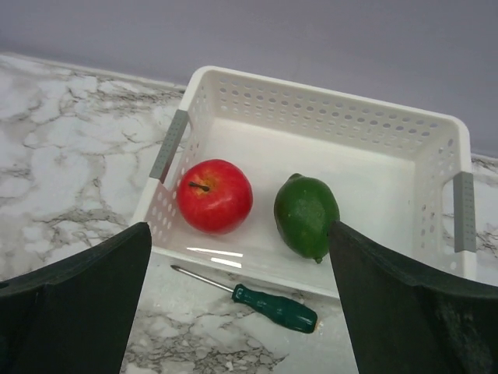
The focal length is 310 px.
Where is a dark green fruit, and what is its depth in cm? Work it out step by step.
Location: (305, 206)
Endpoints: (293, 250), (317, 179)
Apparent span = sqrt((317 - 293)^2 + (250 - 179)^2) = 75 px
Real span ≈ 7.5 cm
Distance = focal length * real span / apparent span = 310 * 7.5 / 75 = 31.0 cm
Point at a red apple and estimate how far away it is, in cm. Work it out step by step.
Location: (215, 191)
Endpoints: (188, 170), (241, 223)
Apparent span = sqrt((241 - 188)^2 + (223 - 170)^2) = 75 px
Real span ≈ 7.4 cm
Distance = focal length * real span / apparent span = 310 * 7.4 / 75 = 30.6 cm
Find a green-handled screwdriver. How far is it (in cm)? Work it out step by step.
Location: (285, 312)
Endpoints: (172, 265), (316, 325)
Apparent span = sqrt((316 - 172)^2 + (325 - 265)^2) = 156 px
Real span ≈ 16.0 cm
Distance = focal length * real span / apparent span = 310 * 16.0 / 156 = 31.8 cm
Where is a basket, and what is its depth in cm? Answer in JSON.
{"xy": [386, 157], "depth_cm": 39.1}
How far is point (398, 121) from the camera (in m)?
0.34
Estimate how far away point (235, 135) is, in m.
0.40
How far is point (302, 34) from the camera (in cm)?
32.1
